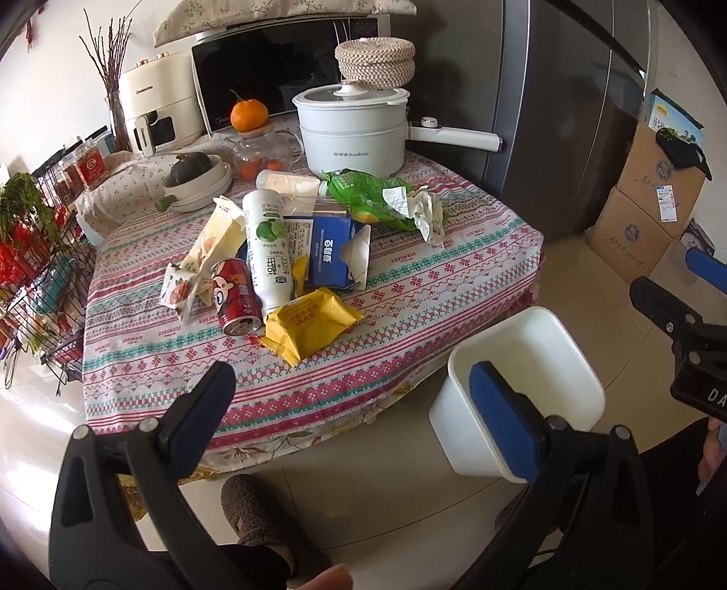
**Please estimate how far the green bag @ (367, 200) lies from the yellow wrapper @ (311, 329). No need to be exact. Write numbers in words.**
Two hundred eight millimetres

**Please estimate how far the white lime bottle @ (268, 245) lies from the torn blue carton @ (338, 252). No need to be exact. Write numbers in words.**
Eighty-seven millimetres

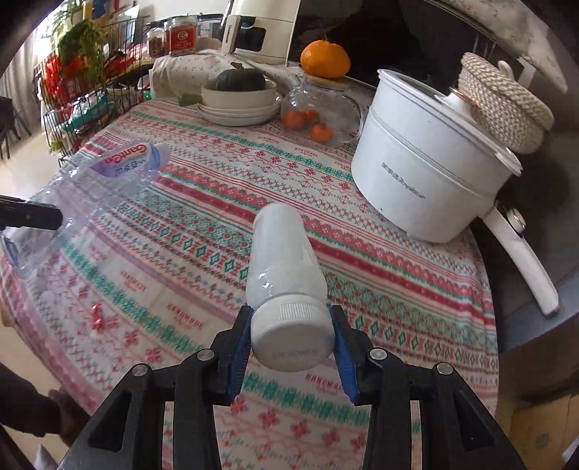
**Please estimate how far the white electric cooking pot @ (427, 171) lies from the spot at pixel (405, 369). No need to be exact. Write numbers in words.**
Two hundred fifteen millimetres

**Please estimate how far the spot at pixel (425, 126) lies from the spot at pixel (452, 101). No need to be exact. Write numbers in words.**
Ninety-nine millimetres

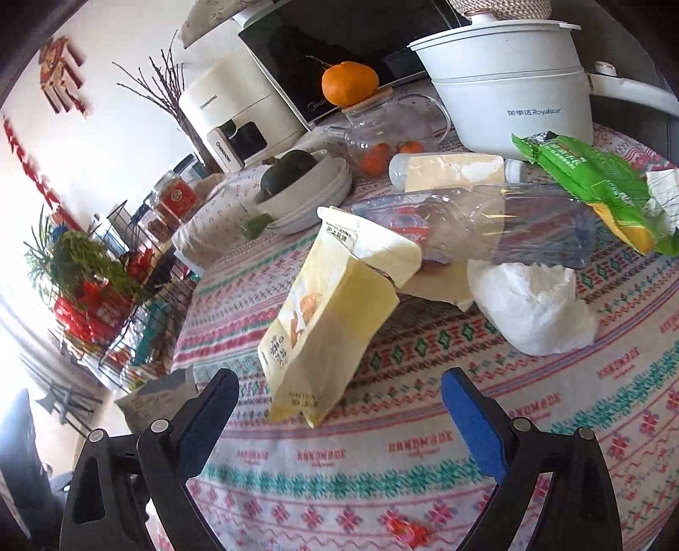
**Please estimate how far the spot at pixel (247, 126) lies from the crumpled white tissue @ (534, 314). No need to be exact. Write numbers in words.**
Five hundred eighty-nine millimetres

**Please estimate how far the spot at pixel (411, 493) lies from the yellow bread-ball bag @ (335, 314). No need to be exact. Write numbers in words.**
One hundred sixteen millimetres

